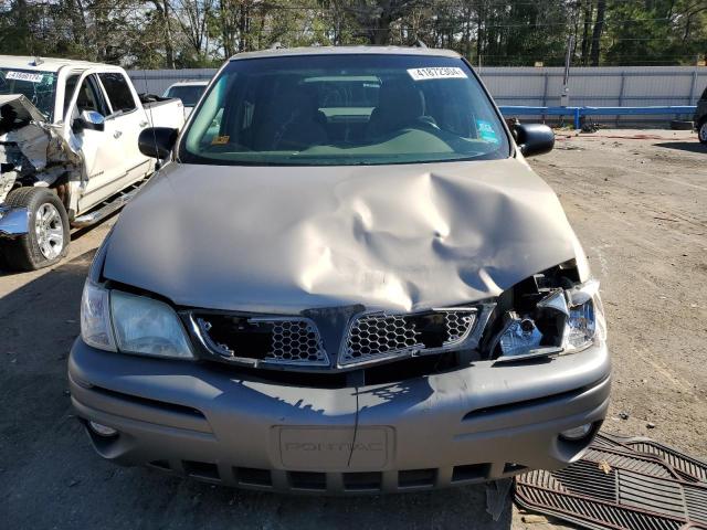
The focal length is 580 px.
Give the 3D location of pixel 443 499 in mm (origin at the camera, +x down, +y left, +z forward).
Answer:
(993, -381, 2436)

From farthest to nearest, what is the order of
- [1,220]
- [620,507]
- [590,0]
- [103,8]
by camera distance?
[590,0] > [103,8] > [1,220] > [620,507]

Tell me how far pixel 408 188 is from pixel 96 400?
151cm

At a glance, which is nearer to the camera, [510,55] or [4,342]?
[4,342]

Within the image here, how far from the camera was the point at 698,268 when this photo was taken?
17.6 ft

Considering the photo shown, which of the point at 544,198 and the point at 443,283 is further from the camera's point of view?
the point at 544,198

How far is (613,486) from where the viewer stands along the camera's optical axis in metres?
2.54

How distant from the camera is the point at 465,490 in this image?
2.49 metres

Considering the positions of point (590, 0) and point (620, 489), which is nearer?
point (620, 489)

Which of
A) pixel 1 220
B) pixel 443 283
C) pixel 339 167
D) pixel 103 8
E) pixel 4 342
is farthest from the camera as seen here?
pixel 103 8

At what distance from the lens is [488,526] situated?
91.0 inches

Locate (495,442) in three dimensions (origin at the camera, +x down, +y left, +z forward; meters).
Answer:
(0.59, -0.47, 1.91)

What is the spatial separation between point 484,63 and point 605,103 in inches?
719

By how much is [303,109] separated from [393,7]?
36.2 meters

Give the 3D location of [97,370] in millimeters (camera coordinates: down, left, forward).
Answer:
(372, 901, 2029)

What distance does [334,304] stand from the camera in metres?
1.94

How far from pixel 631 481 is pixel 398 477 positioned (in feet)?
4.17

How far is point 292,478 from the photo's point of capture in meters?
1.96

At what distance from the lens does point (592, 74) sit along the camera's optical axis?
1041 inches

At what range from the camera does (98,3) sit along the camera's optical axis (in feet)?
97.7

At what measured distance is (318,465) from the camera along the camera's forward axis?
1.88 meters

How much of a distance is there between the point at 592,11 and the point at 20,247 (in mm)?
49025

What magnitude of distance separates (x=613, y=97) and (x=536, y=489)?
91.7 ft
